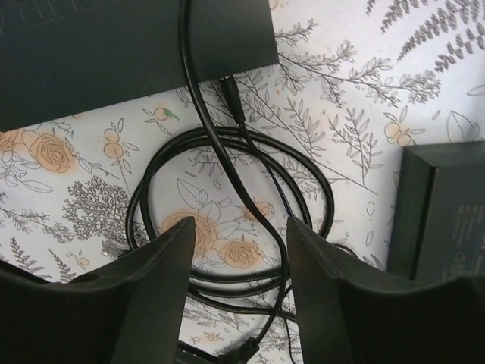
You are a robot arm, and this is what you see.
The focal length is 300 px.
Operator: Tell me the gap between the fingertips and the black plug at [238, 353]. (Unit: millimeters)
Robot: 167
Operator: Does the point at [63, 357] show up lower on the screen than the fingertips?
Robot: yes
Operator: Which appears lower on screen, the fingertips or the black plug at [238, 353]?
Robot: the black plug at [238, 353]
